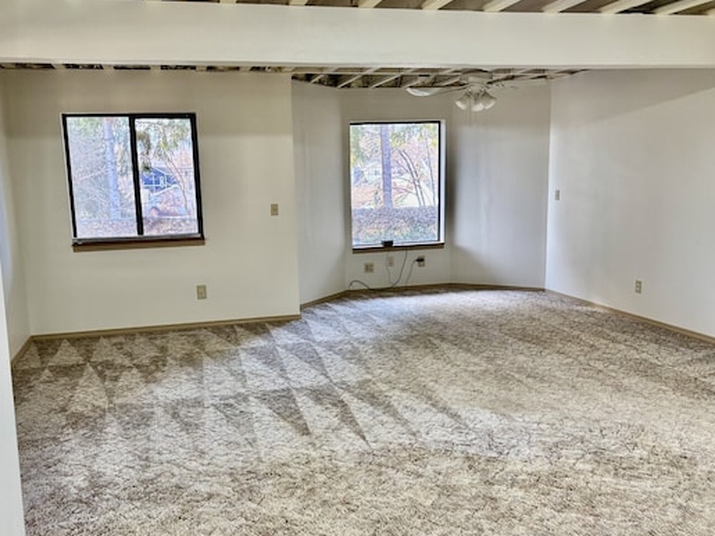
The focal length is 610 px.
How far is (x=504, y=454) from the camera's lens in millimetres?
3010

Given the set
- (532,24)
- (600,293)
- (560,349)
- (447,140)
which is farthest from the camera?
(447,140)

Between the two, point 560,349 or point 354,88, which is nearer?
point 560,349

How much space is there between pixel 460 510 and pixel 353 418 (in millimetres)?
1074

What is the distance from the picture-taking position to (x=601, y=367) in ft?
14.3

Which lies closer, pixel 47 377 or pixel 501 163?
pixel 47 377

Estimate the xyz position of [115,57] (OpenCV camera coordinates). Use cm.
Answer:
(-134, -116, 333)

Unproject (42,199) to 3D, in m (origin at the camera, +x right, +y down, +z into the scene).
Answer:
(-2.69, -0.59, 5.08)

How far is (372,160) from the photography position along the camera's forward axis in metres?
7.23

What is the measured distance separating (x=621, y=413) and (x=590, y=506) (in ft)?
3.74

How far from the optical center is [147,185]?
5312 mm

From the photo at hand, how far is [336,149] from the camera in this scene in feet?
22.5

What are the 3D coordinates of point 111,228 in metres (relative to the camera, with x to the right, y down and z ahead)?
(-2.19, -0.35, 5.31)

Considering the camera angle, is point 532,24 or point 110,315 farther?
point 110,315

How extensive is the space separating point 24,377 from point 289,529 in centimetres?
285

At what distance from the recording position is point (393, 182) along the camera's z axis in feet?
24.1

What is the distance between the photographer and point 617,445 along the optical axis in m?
3.12

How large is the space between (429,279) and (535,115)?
7.31 feet

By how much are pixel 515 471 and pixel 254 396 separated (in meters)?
1.73

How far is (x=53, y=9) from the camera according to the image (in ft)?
10.5

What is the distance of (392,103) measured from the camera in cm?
715

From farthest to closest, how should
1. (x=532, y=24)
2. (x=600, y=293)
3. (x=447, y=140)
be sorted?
(x=447, y=140) > (x=600, y=293) > (x=532, y=24)

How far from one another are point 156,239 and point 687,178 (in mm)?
4479
